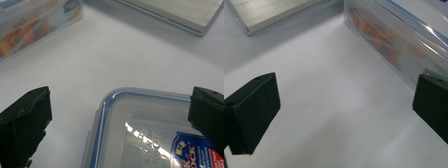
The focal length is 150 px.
Which of pixel column 43, row 159 and pixel column 53, row 110 is at the greater distance from the camera? Reply in plain English. Answer: Given pixel column 43, row 159 and pixel column 53, row 110, the farther one from the lens is pixel column 53, row 110.
what is distance of the smaller lidded container at column 153, row 133 to the camera
I need it in inches. No need to be exact. Reply in plain English. Answer: The camera is separated from the smaller lidded container at column 153, row 133 by 6 in.
Tell me which of pixel column 92, row 122 and pixel column 106, row 29 sits nearer to the lens. Reply in plain English. Answer: Looking at pixel column 92, row 122 and pixel column 106, row 29, what sits nearer the lens is pixel column 92, row 122.
Say the depth of pixel column 157, row 91. I need it in inches. No need to be exact. Reply in plain English. Answer: The picture puts pixel column 157, row 91 at a depth of 7 in.
